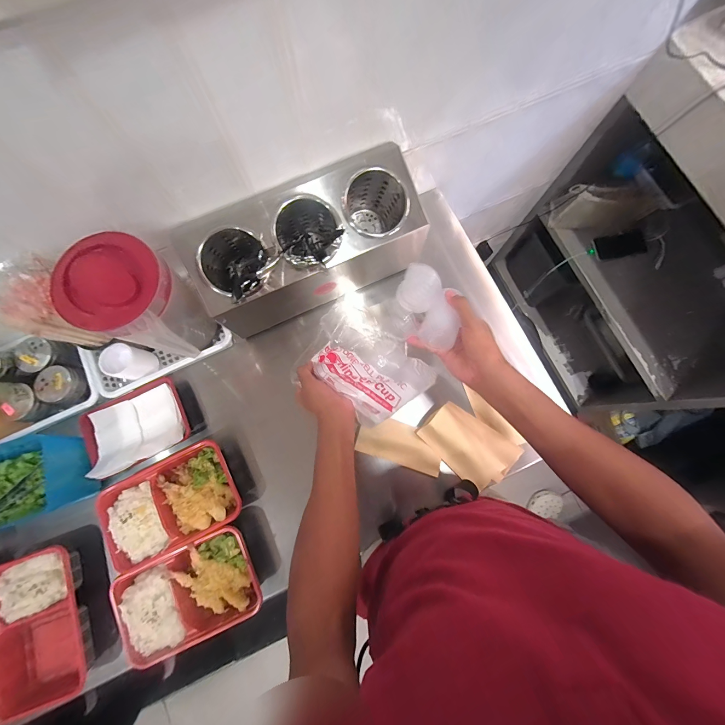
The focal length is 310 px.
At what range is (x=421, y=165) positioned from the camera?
2.018ft

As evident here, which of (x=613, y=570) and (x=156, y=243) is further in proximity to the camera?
(x=156, y=243)

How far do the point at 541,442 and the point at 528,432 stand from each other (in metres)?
0.017

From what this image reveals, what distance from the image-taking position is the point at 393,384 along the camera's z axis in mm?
470

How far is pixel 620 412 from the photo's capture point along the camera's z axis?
1.103 metres

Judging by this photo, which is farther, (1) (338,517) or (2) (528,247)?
(2) (528,247)

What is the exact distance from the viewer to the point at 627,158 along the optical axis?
0.875m

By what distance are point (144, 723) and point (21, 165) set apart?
1678mm

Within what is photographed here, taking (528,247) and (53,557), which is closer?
(53,557)

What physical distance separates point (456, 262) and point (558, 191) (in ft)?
1.990

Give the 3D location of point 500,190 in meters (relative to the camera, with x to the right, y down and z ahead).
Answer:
(0.351, -0.439, 0.782)

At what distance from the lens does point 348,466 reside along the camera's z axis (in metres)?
0.418

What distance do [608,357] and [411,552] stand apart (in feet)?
3.957

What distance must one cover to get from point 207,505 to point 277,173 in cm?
54.7

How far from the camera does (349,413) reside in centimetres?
45.8

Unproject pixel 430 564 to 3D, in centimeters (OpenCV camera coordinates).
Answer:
(6.5, 19.4, 29.5)

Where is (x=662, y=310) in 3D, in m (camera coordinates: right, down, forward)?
(0.979, -0.169, 1.002)

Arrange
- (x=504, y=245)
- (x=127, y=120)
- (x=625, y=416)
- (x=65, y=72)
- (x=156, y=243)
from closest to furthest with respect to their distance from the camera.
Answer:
(x=65, y=72), (x=127, y=120), (x=156, y=243), (x=625, y=416), (x=504, y=245)

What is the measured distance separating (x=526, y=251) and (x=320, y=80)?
1.048 meters

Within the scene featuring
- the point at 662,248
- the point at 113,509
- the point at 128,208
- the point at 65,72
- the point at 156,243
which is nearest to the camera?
the point at 65,72

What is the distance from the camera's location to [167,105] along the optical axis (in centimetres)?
33.5

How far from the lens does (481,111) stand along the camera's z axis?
0.572 m

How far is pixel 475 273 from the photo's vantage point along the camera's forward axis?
0.605 m
